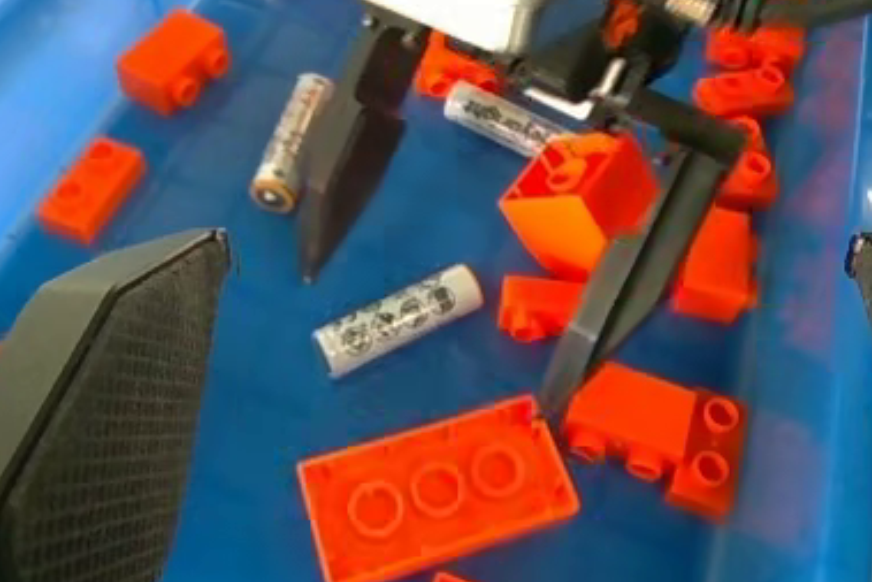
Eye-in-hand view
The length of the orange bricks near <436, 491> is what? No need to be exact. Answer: I'd say 6 centimetres.
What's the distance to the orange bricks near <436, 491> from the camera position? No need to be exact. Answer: 21 centimetres.
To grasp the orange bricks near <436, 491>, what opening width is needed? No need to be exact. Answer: I'd put it at 3 centimetres.
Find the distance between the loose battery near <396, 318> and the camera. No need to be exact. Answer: It's 24 centimetres away.
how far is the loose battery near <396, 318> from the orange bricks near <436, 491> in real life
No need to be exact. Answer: approx 5 centimetres
